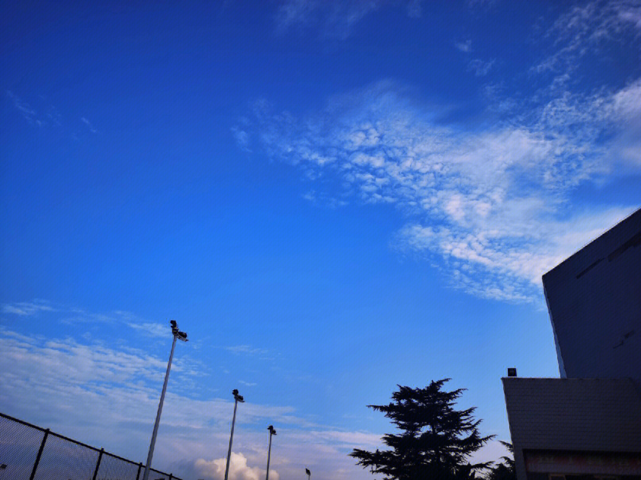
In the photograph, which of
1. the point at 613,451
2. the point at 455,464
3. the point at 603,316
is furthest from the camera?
the point at 455,464

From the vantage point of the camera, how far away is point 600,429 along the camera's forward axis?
21.7 metres

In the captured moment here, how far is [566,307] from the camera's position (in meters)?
31.1

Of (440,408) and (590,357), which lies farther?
(440,408)

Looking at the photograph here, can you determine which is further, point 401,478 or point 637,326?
point 401,478

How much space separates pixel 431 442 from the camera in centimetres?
3634

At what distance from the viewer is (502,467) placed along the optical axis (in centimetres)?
3794

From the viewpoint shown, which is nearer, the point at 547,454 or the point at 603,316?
the point at 547,454

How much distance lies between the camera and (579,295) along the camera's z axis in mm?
29844

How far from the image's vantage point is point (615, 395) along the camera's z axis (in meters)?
22.9

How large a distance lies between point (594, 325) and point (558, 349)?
6.10 m

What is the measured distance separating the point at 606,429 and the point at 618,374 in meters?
4.78

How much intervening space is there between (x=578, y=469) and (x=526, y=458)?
247 cm

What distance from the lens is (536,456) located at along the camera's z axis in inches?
837

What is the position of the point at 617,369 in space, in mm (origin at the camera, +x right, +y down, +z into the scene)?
(18365, 8036, 25000)

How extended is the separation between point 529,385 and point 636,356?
642 cm

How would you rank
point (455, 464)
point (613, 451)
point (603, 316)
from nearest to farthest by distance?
point (613, 451)
point (603, 316)
point (455, 464)

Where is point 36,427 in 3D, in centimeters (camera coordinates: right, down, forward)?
(-775, 512, 1103)

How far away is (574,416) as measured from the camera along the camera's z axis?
22297 millimetres

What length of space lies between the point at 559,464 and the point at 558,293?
15.0 m

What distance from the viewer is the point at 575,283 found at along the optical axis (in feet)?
99.9

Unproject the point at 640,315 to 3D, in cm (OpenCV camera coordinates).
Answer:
(1899, 447, 2398)

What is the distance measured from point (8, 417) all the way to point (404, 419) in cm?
3521
